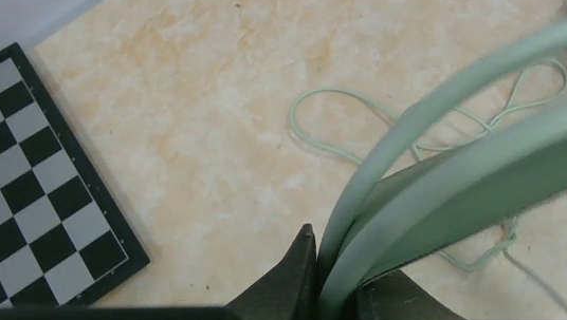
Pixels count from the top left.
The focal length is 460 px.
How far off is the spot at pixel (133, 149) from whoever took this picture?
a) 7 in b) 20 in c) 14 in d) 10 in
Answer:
b
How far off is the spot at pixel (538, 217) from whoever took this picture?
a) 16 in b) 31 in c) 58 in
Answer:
a
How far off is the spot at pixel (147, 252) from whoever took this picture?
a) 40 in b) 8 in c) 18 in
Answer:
c
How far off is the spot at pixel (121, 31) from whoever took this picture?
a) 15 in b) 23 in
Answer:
b
